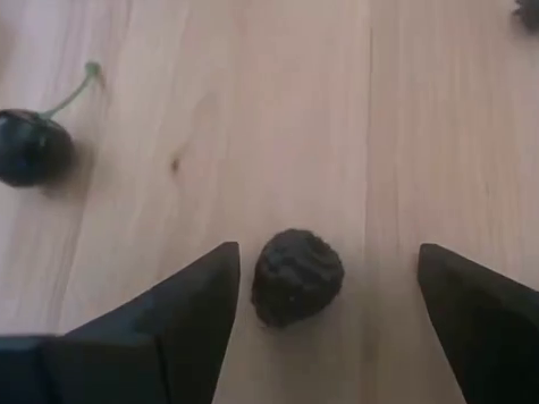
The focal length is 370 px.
### A tool is carried from the cherry at [24, 145] straight over to the blackberry at [296, 276]. Does it head left or right in the picture?
right

### After rotating the image a quarter turn to the right, would the cherry at [24, 145] sit below or above the blackberry at [296, 276]?
above

